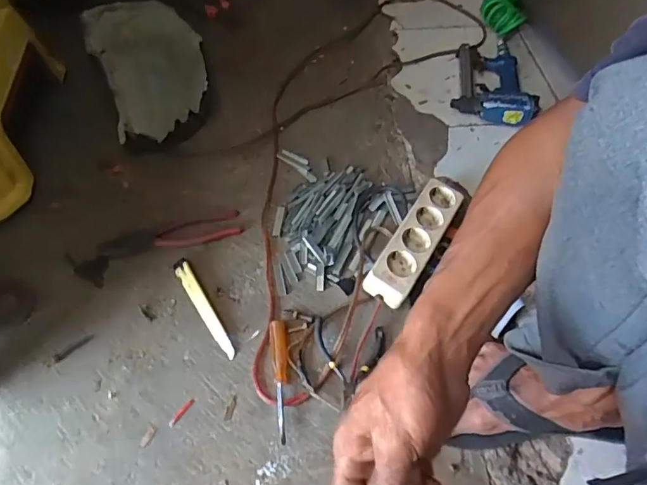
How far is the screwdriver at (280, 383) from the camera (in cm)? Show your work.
Edge pixels: (273, 320), (285, 445)
Physical span parallel to the image plane ~ 14.8 cm
Span in pixels = sqrt((285 - 273)**2 + (445 - 320)**2) = 126 px
Focal length ~ 490 px
Distance from the camera = focal length * physical span / span in pixels = 490 * 14.8 / 126 = 57.6 cm
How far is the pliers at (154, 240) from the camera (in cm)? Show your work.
Edge pixels: (75, 274), (238, 211)
Physical span parallel to the image plane ~ 24.8 cm
Span in pixels = sqrt((238 - 75)**2 + (274 - 211)**2) = 175 px
Distance from the camera = focal length * physical span / span in pixels = 490 * 24.8 / 175 = 69.4 cm
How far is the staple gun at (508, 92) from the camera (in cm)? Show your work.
Edge pixels: (450, 101), (539, 101)
Physical span parallel to the image plane ~ 16.3 cm
Span in pixels = 539 - 450 = 89 px
Distance from the camera = focal length * physical span / span in pixels = 490 * 16.3 / 89 = 89.7 cm
